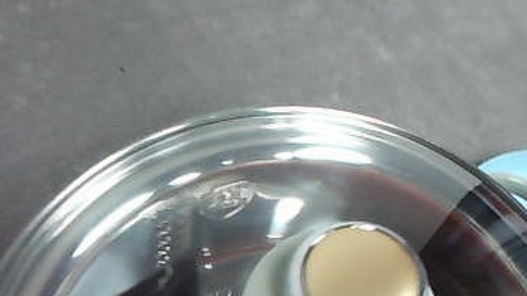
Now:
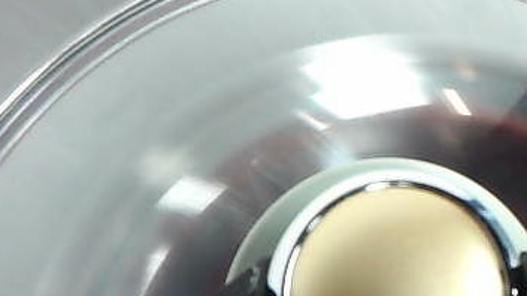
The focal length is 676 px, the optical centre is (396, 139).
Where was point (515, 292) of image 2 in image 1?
moved
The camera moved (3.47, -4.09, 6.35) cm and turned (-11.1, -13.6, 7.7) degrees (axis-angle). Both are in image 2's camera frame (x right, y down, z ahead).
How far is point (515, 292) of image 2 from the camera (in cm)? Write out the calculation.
Match in image 1: it moved, so can't triangulate
Depth ≈ 11.9 cm
